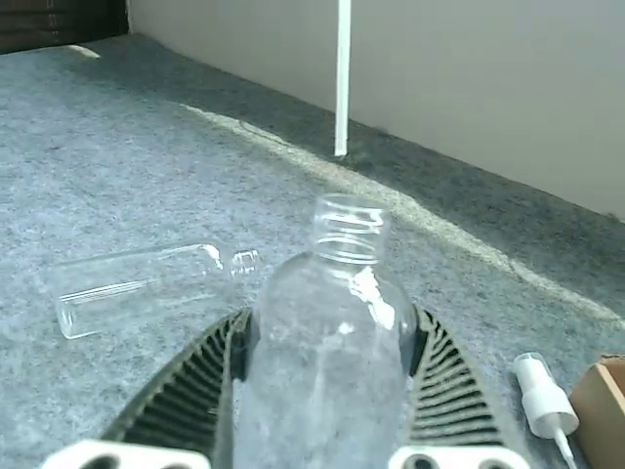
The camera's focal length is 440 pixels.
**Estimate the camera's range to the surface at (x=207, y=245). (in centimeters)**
The surface at (x=207, y=245) appears at a camera distance of 31.3cm.

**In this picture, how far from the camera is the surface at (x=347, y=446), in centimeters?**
The camera is separated from the surface at (x=347, y=446) by 9.9cm.

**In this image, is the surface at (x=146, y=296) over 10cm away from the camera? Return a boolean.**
true

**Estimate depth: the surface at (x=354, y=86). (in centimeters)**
The camera is separated from the surface at (x=354, y=86) by 50.1cm.

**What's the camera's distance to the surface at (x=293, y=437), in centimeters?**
In camera coordinates, the surface at (x=293, y=437) has a depth of 9.8cm.

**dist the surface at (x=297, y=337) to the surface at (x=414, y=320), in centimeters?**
From the surface at (x=297, y=337) to the surface at (x=414, y=320) it is 3.0cm.

